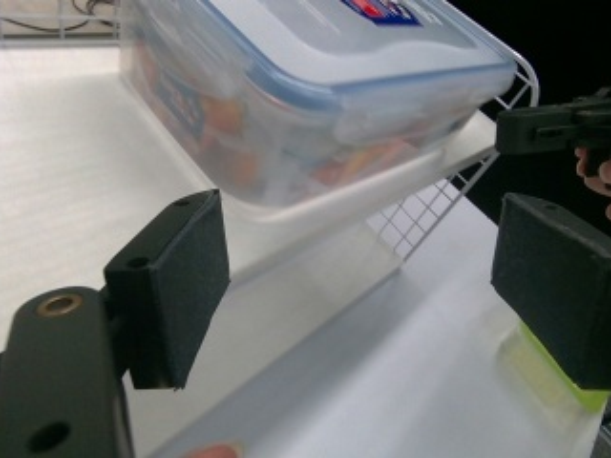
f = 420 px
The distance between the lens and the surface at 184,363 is 0.087m.
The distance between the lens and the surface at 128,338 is 0.078m.
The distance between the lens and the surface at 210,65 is 0.146m.
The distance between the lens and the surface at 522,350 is 0.469m.
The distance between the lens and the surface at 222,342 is 0.345m.
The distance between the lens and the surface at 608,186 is 0.259m.
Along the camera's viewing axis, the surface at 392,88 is 0.150m out.
